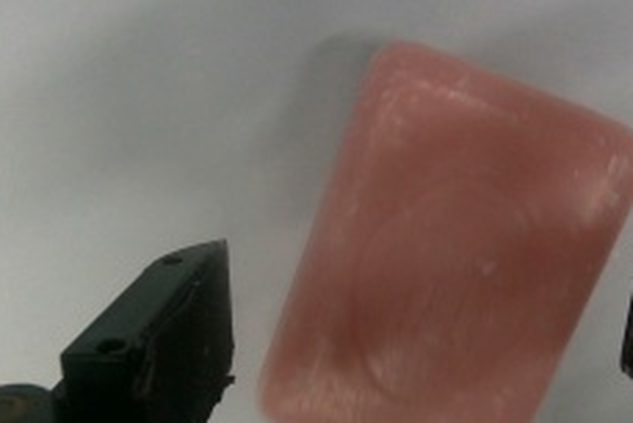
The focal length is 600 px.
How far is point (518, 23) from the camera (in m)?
0.125
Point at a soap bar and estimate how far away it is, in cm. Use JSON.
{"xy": [485, 178], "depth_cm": 10.4}
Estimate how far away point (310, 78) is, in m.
0.129
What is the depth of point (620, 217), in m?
0.107
